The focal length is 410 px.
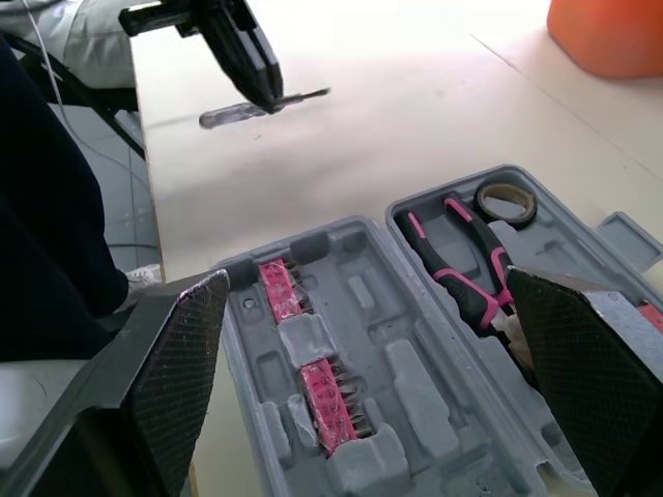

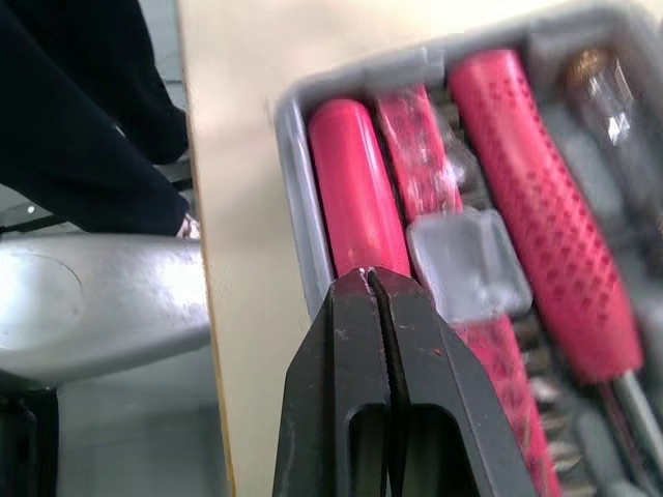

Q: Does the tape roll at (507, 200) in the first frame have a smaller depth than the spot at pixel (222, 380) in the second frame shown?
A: No.
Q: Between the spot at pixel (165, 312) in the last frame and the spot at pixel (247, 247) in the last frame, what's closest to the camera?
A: The spot at pixel (247, 247) in the last frame.
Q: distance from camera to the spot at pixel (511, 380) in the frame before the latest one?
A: Approximately 21.8 cm.
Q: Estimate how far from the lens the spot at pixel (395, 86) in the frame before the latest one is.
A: Approximately 43.2 cm.
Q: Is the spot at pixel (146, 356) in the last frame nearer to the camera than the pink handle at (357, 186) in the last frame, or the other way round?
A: The pink handle at (357, 186) in the last frame.
